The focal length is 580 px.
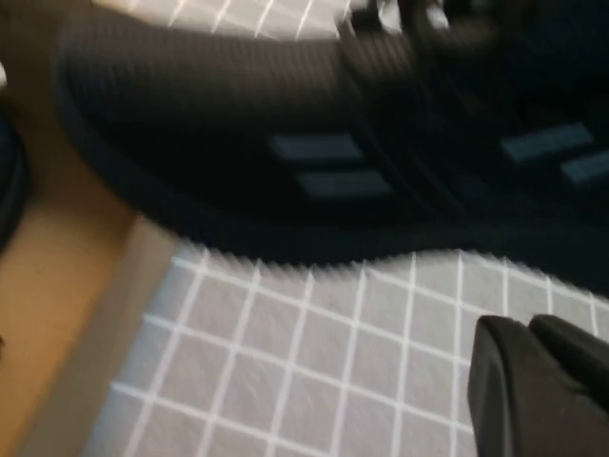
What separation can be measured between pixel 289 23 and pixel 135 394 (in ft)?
1.40

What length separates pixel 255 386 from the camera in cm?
38.3

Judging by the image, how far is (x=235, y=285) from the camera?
0.42 m

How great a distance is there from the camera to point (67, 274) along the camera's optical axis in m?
0.40

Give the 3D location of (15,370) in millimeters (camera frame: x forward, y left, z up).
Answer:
(355, 174, -79)

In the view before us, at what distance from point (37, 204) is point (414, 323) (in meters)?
0.29

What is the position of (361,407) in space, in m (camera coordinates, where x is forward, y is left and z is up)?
(0.391, -0.040, -0.113)

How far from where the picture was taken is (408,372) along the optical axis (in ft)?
1.36

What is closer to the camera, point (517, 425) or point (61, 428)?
point (517, 425)

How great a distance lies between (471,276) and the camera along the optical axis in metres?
0.48

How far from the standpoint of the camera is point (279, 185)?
176 millimetres

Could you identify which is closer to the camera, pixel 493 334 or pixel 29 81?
pixel 493 334

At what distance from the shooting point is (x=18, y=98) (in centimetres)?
42.2

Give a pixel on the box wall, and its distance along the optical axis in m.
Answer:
[48, 315], 0.379 m

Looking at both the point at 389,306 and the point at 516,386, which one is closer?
the point at 516,386

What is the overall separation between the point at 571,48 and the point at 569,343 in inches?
4.07

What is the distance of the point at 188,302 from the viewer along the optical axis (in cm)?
40.7

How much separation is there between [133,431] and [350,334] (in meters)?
0.16
